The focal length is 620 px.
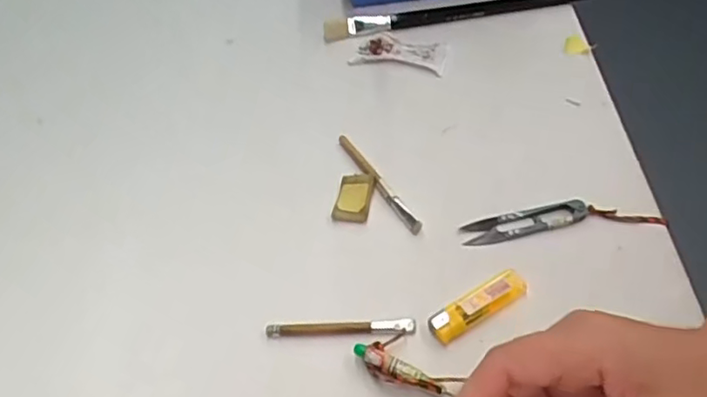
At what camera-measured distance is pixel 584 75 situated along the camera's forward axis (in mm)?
606

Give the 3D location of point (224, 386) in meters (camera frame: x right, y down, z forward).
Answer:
(-0.095, 0.138, 0.455)

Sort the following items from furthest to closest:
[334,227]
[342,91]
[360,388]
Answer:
[342,91]
[334,227]
[360,388]

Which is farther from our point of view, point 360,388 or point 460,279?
point 460,279

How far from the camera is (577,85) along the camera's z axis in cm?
59.6

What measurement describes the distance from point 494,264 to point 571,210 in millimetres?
78

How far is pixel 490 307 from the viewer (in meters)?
0.460

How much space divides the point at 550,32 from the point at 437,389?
40.2 centimetres

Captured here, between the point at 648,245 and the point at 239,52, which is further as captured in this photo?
the point at 239,52

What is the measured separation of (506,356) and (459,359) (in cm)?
20.6

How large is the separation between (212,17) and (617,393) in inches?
24.78

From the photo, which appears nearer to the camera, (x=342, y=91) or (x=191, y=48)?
(x=342, y=91)

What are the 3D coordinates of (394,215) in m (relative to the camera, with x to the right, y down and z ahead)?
(0.035, 0.014, 0.527)

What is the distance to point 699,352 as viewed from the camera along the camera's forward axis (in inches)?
9.82

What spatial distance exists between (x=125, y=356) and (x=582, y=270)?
0.366 meters

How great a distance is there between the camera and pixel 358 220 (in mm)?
530

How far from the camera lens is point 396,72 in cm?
64.4

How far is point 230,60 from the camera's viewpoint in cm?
69.4

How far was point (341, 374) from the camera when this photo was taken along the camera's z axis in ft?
1.461

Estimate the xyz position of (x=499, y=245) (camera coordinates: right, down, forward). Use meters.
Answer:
(0.118, 0.038, 0.503)

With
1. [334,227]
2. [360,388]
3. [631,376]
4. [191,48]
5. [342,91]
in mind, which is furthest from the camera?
[191,48]

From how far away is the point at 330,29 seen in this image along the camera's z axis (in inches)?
27.17

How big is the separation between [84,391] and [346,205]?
0.824 feet
